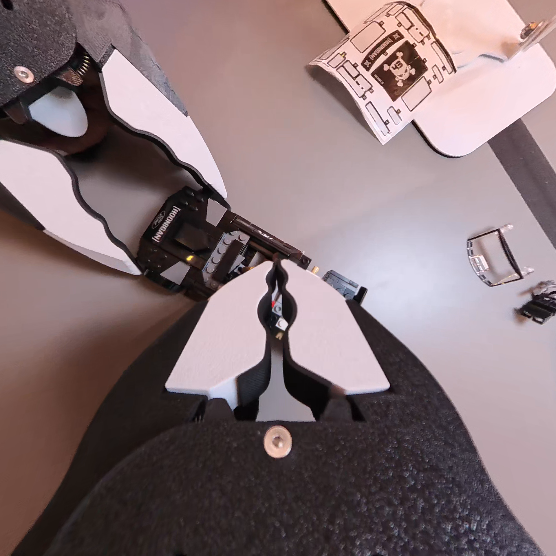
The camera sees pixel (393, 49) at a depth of 8 inches.
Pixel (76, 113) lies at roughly 5 inches from the camera.
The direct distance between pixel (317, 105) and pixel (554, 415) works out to 14 inches.
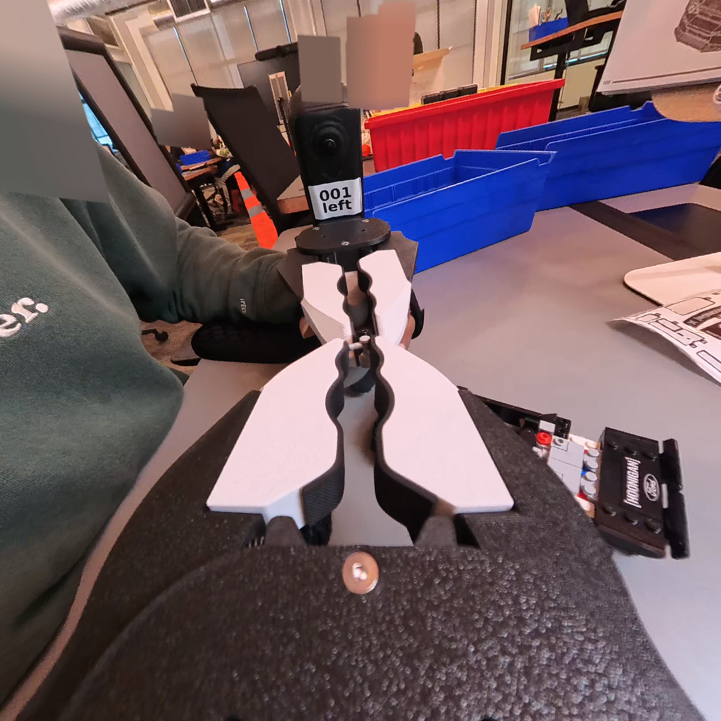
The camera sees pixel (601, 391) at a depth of 9 inches.
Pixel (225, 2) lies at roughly 188 inches from the camera.
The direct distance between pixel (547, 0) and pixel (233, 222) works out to 218 inches.
